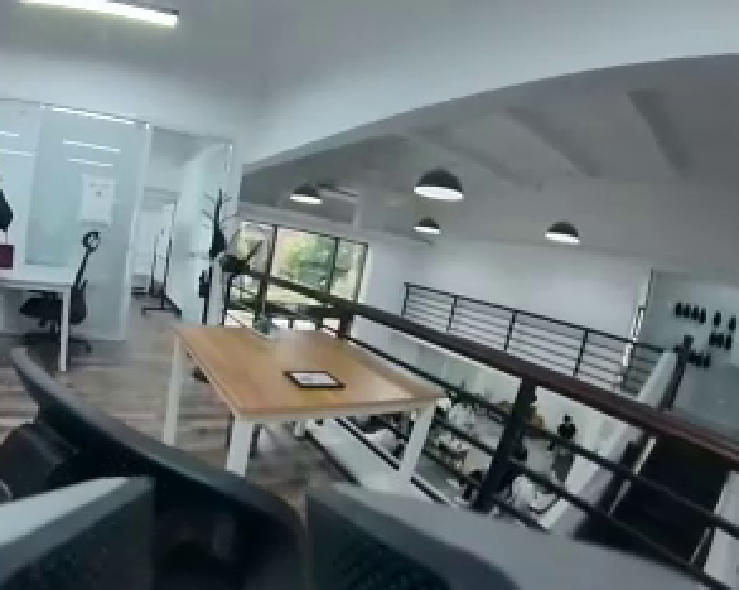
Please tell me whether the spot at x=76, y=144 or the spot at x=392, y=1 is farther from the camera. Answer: spot at x=76, y=144
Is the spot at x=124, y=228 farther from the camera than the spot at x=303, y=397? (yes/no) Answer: Yes
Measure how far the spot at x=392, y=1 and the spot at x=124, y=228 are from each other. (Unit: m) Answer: 3.10
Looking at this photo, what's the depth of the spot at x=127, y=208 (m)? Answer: 3.21
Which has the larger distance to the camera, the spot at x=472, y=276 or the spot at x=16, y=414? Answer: spot at x=472, y=276
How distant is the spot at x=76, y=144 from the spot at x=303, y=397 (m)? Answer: 3.39
